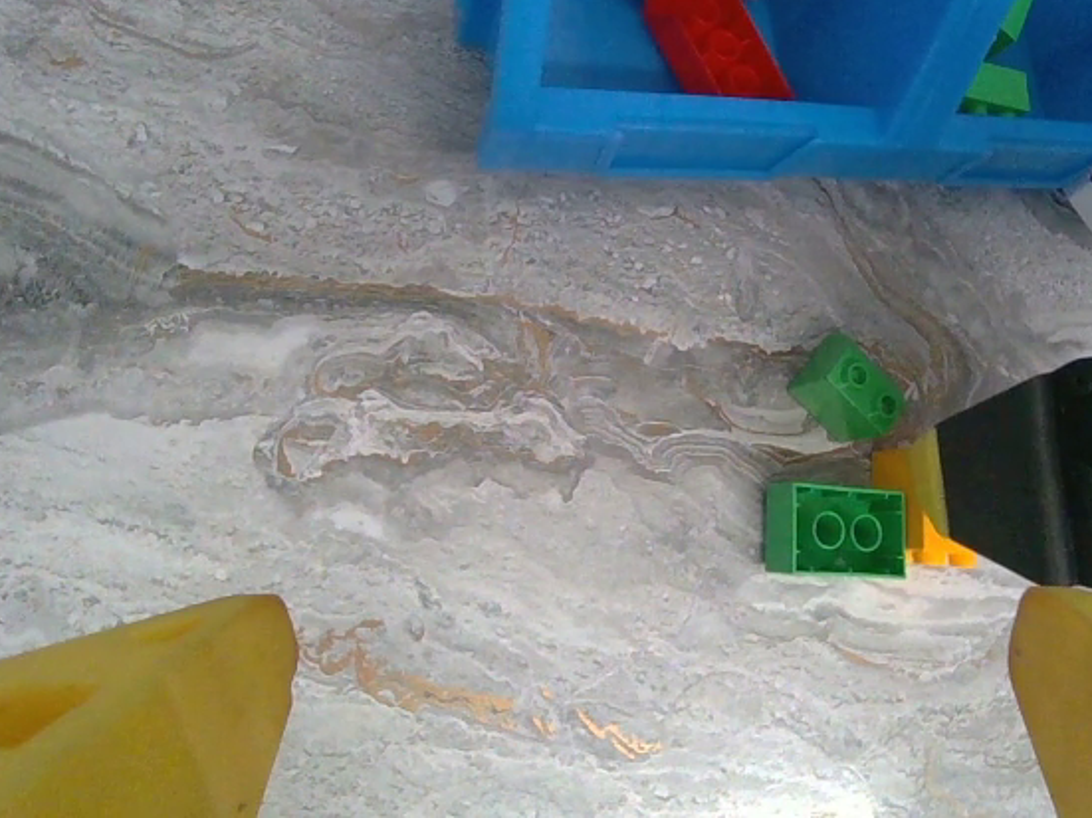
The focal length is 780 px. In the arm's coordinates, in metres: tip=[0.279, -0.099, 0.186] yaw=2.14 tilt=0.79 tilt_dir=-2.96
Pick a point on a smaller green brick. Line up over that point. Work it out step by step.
Smaller green brick: pixel (855, 401)
Going straight down, the gripper lands at: (461, 587)
Offset right in the picture: about 0.134 m
Offset up in the picture: about 0.064 m
Picture right, in the arm's axes = (cos(yaw), sin(yaw)) = (cos(2.14), sin(2.14)) = (-0.539, 0.842)
Picture up, in the arm's axes = (-sin(yaw), cos(yaw)) = (-0.842, -0.539)
Move = offset right * picture right + offset up * picture up = 0.134 * (-0.539, 0.842) + 0.064 * (-0.842, -0.539) = (-0.126, 0.078) m
Target = tip + move = (0.279, -0.099) + (-0.126, 0.078) = (0.153, -0.021) m
Distance to move = sqrt((-0.126)^2 + 0.078^2) = 0.148 m
Lined up to begin with (within 0.02 m)? 0.148 >= 0.02, so no
